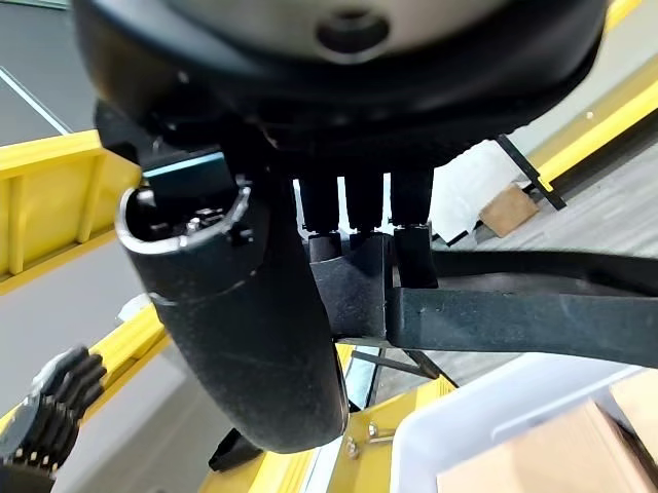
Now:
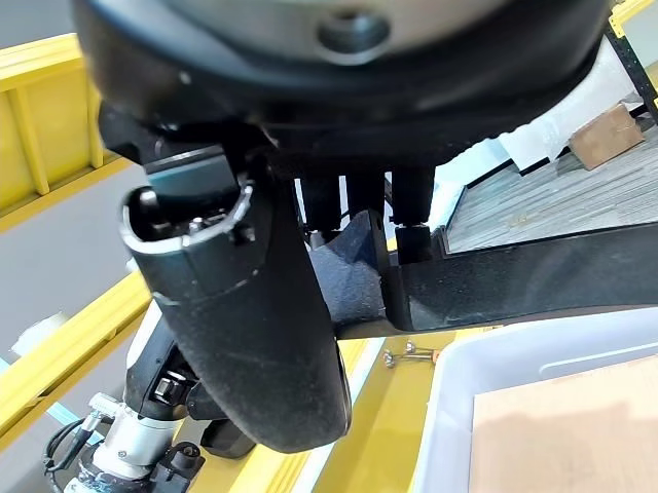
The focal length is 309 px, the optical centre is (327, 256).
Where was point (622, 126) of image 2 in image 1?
[519, 201]
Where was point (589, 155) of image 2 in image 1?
[498, 225]
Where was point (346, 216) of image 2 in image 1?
hidden
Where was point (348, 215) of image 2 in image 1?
hidden
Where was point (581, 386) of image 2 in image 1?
[529, 447]
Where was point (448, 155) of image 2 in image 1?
on the gripper
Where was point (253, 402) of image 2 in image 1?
on the gripper
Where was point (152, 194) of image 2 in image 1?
on the gripper
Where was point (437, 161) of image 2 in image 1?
on the gripper
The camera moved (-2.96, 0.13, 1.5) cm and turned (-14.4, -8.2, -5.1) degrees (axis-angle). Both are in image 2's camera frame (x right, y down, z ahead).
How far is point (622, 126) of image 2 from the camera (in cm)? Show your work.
Match in image 1: (519, 201)
Lens distortion: small
Corrected for the turn = (519, 201) rotated by (14.4, 8.2, 5.1) degrees = (615, 127)
Shift in x = 615 - 622 = -7 px, too small to triangulate
Estimated depth ≈ 120.4 cm
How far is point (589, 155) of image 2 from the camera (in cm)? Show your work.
Match in image 1: (498, 225)
Lens distortion: small
Corrected for the turn = (498, 225) rotated by (14.4, 8.2, 5.1) degrees = (580, 156)
Shift in x = 580 - 589 = -9 px, too small to triangulate
Estimated depth ≈ 129.5 cm
